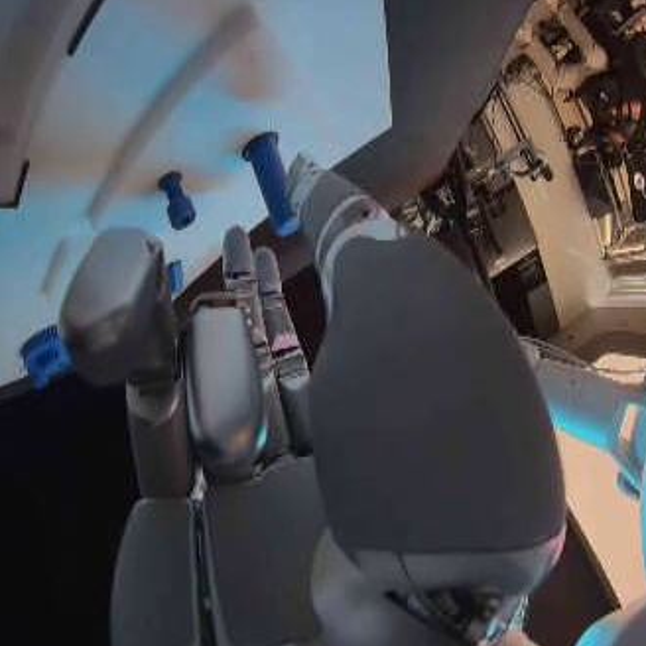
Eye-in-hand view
As far as I can tell, the point at (x=290, y=103) is 0.116m from the camera.
The distance from the point at (x=353, y=54) to the point at (x=241, y=150) is 0.072m.
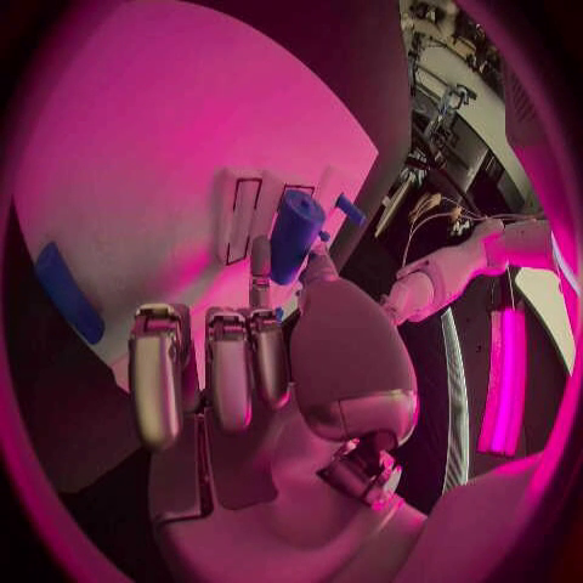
As far as I can tell, the point at (x=152, y=288) is 0.087m from the camera.
The distance from the point at (x=253, y=168) to the point at (x=304, y=156) is 0.051m.
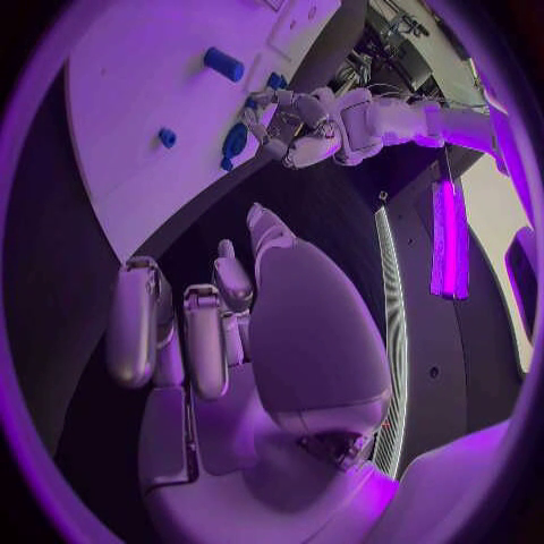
As far as I can tell, the point at (x=236, y=125) is 0.217m from the camera.
The distance from the point at (x=240, y=108) to the point at (x=144, y=219) is 0.202m.
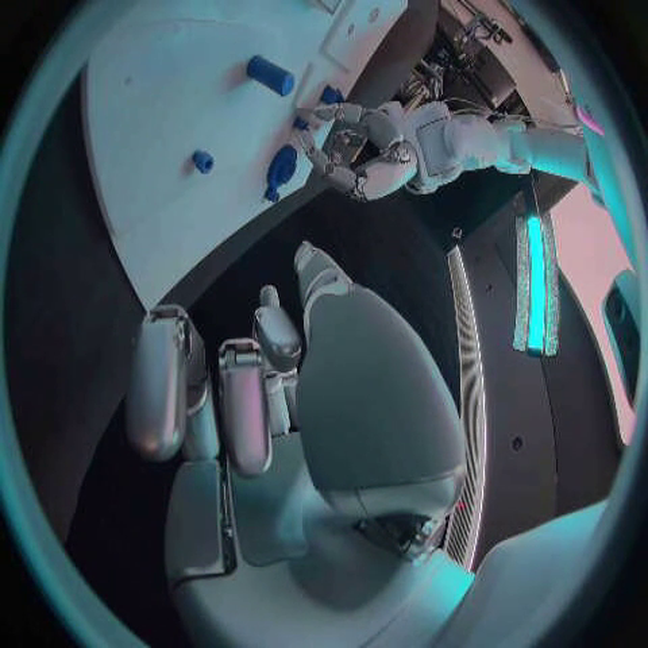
As far as I can tell, the point at (x=273, y=139) is 0.185m from the camera.
The distance from the point at (x=180, y=292) to the point at (x=184, y=205) is 0.135m.
